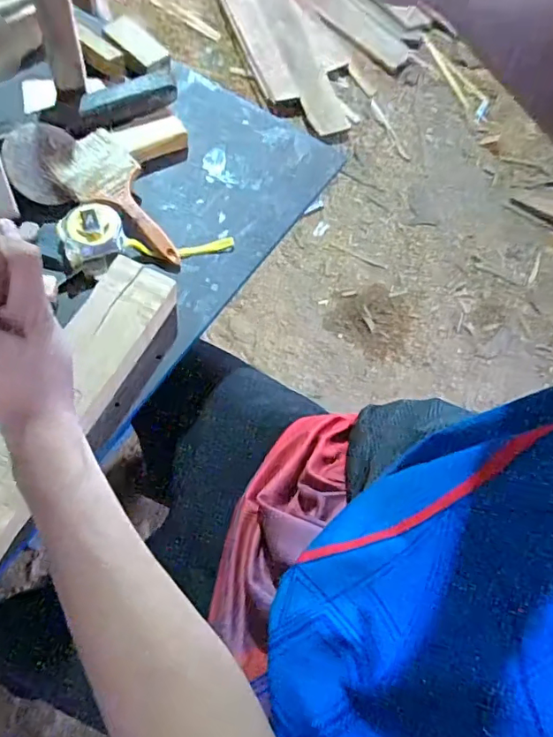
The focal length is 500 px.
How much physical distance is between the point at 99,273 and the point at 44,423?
31.2 centimetres

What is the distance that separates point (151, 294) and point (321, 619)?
0.354 m

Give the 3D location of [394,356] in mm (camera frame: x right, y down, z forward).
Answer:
(323, -27, 1463)

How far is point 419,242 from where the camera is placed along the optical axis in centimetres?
172.1

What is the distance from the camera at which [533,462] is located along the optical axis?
28.2cm

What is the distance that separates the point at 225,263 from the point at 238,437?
0.202m

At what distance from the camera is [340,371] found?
1.423 metres

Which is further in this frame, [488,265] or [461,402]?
[488,265]

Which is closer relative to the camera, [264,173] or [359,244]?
[264,173]

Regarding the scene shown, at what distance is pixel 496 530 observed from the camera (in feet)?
0.900

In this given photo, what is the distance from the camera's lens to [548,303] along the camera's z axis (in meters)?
1.639

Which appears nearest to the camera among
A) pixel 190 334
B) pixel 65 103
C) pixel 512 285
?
pixel 190 334

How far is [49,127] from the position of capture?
0.594 meters

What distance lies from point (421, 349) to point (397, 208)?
544 millimetres

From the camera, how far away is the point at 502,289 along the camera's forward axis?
165.8cm

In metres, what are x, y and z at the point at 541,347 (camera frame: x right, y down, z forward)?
(0.753, -0.050, 1.548)

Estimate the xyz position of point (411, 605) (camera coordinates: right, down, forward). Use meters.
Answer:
(0.080, 0.143, 0.296)

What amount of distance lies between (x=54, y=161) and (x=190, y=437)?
35.3 centimetres

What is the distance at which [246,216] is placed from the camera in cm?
63.7

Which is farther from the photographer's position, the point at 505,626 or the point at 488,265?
the point at 488,265

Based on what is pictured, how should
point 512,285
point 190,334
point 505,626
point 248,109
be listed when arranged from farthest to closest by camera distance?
point 512,285, point 248,109, point 190,334, point 505,626

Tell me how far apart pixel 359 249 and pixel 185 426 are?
124.7cm

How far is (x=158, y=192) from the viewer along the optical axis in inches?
24.78
